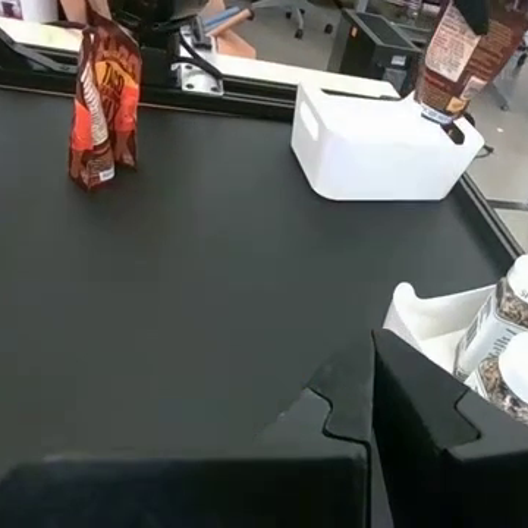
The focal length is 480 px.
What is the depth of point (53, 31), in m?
0.626
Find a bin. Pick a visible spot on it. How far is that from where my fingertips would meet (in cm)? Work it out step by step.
Where the fingertips would meet: at (370, 347), depth ≈ 10.9 cm
Bin: at (376, 144), depth ≈ 48.2 cm
Ahead = object depth − fingertip depth = 48.2 − 10.9 = 37.3 cm
Right of the fingertips ≈ 4.2 cm
Down from the fingertips ≈ -14.2 cm
Total distance = √(ahead² + right² + down²) = √(37.3² + 4.2² + (-14.2)²) = 40.1 cm
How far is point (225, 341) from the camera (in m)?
0.356
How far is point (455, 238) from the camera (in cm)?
53.5
